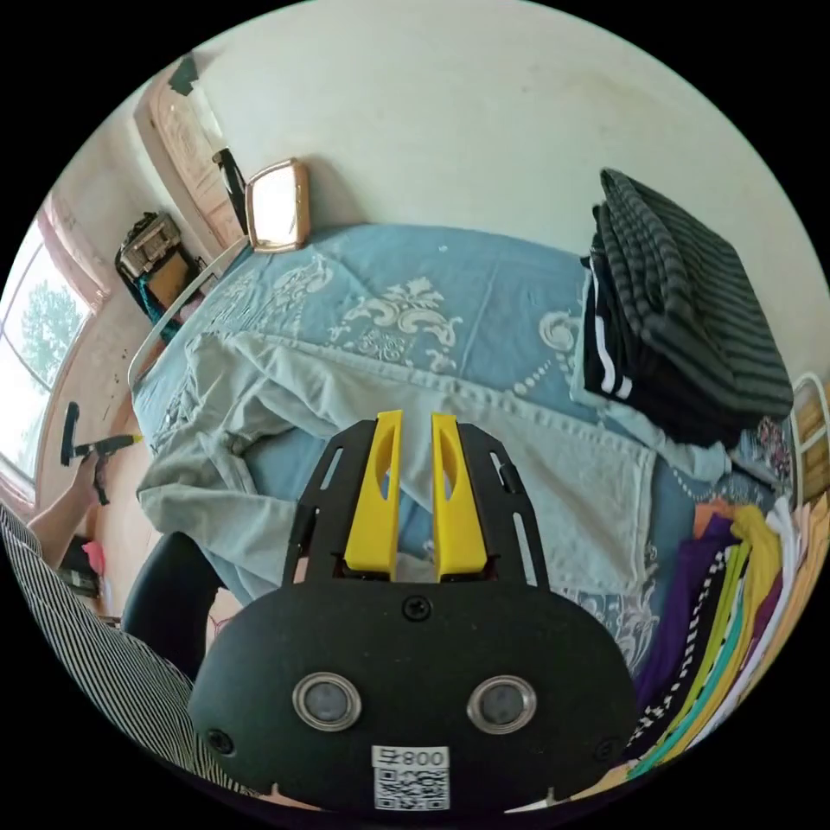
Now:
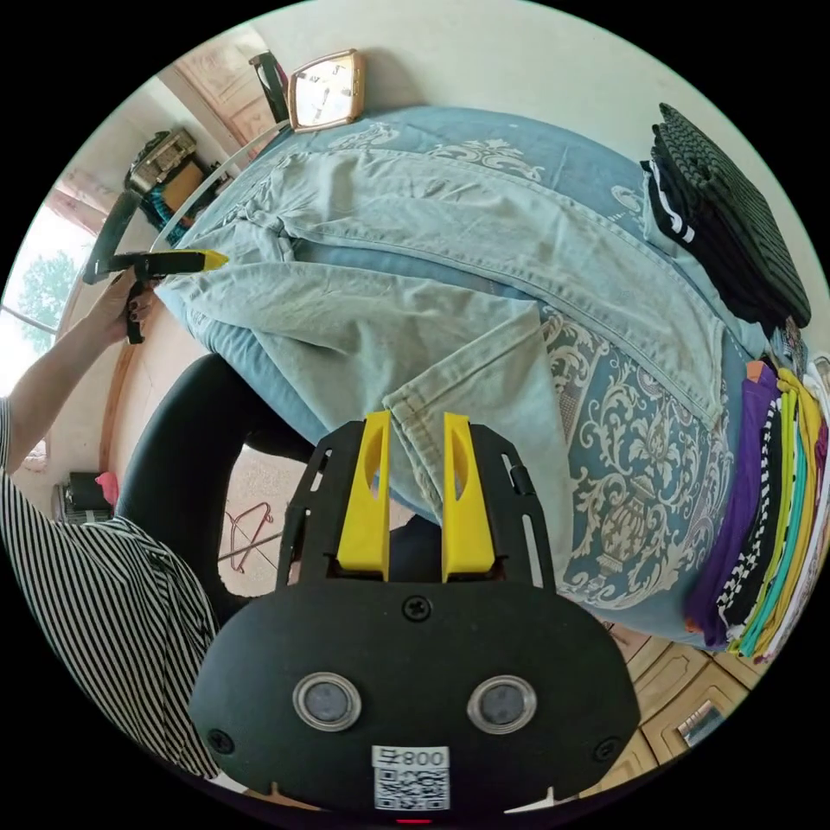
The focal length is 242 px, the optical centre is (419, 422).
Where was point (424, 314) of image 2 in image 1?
hidden
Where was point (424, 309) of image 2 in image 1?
hidden
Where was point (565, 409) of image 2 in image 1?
hidden
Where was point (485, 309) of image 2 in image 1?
hidden
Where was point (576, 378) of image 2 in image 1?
hidden
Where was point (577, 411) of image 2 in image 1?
hidden
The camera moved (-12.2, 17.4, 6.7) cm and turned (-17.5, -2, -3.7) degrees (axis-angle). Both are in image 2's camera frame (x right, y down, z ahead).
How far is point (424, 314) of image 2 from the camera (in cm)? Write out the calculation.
In image 1: hidden, so can't triangulate
Depth by eye ≈ 22.4 cm
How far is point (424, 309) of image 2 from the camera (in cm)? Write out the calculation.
In image 1: hidden, so can't triangulate
Depth by eye ≈ 22.7 cm
